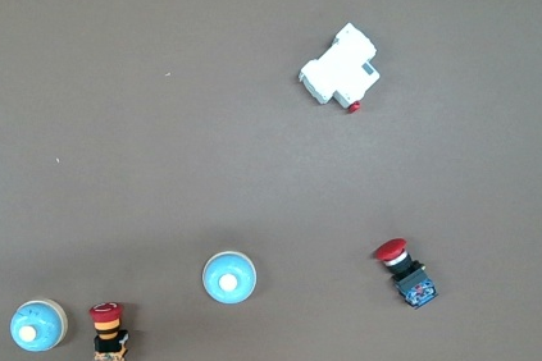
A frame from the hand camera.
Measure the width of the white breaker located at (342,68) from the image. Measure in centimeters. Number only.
8
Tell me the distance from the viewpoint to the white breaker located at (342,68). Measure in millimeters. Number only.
540
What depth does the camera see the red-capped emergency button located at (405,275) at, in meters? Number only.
0.58
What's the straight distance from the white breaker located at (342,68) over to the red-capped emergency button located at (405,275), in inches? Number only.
10
